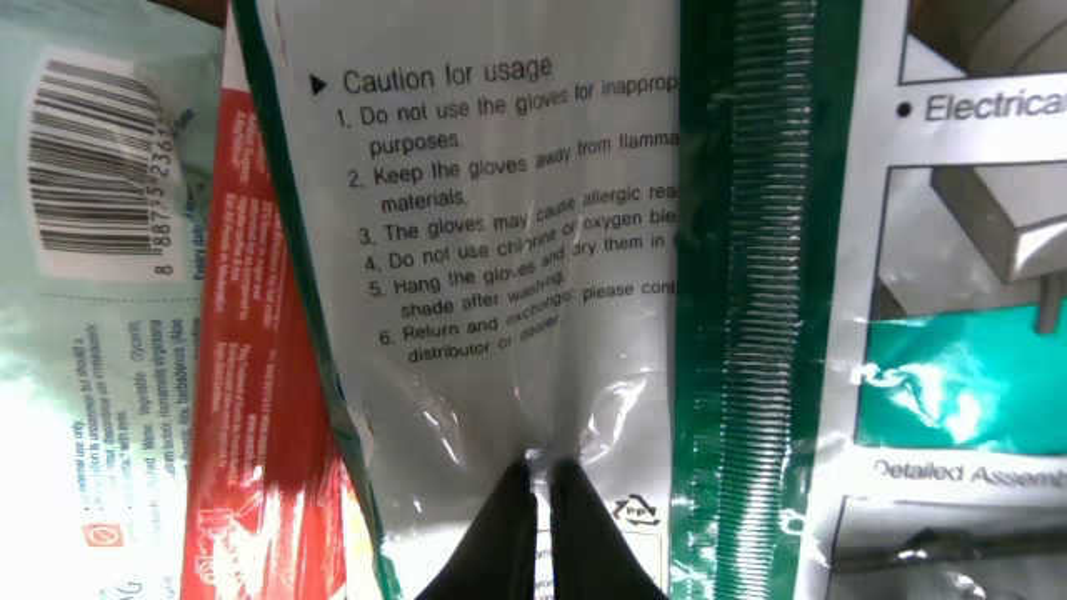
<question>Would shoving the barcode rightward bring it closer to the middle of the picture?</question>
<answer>yes</answer>
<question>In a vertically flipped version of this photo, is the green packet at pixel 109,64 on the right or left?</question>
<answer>left</answer>
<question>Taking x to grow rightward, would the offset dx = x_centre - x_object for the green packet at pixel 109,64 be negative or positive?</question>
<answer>positive</answer>
